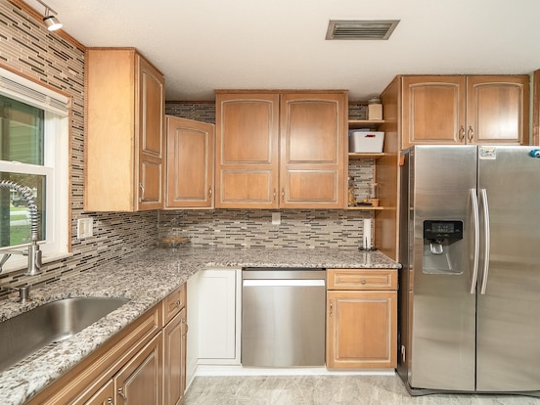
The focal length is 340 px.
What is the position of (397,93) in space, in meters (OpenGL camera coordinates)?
(0.96, 0.82, -2.50)

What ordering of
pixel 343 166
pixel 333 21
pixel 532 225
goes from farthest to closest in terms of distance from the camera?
pixel 343 166
pixel 532 225
pixel 333 21

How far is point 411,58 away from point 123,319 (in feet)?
7.30

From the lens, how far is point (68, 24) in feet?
6.10

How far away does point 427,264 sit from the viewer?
2.25 m

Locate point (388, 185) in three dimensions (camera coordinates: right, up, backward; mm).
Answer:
(977, 140, -2723)

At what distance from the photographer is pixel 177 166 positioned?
2666mm

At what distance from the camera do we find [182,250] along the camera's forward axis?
3006mm

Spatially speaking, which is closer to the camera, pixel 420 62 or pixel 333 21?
pixel 333 21

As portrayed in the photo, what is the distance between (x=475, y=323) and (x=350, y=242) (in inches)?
47.3

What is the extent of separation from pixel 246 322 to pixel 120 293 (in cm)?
110

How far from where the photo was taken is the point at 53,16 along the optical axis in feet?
5.08

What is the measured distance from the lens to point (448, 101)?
2.46 meters

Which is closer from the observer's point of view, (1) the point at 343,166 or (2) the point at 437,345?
(2) the point at 437,345

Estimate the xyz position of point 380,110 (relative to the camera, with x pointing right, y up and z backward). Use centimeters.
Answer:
(94, 79, -284)

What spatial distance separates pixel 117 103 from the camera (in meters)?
2.12

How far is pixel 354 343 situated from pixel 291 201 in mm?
1210

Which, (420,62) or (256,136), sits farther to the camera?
(256,136)

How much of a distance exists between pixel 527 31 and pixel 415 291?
1.65m

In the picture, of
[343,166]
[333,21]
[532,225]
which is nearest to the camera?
[333,21]

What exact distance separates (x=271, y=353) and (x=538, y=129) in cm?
251

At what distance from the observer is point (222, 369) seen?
2543mm

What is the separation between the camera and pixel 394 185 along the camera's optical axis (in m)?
2.57
